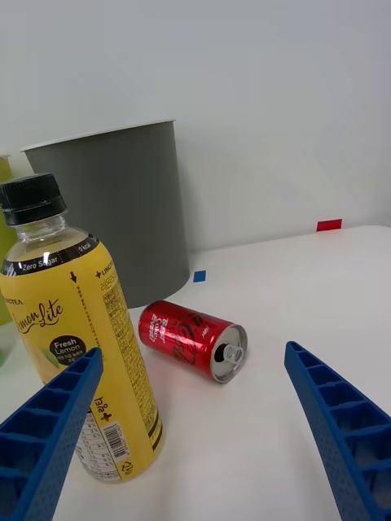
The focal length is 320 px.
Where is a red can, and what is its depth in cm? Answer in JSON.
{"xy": [193, 339], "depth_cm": 28.3}
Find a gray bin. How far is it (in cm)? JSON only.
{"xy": [131, 212], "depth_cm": 39.2}
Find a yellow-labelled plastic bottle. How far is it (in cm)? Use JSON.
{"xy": [77, 326], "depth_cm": 16.8}
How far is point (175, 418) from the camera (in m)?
0.261
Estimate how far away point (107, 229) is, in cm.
39.4
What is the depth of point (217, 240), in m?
0.595
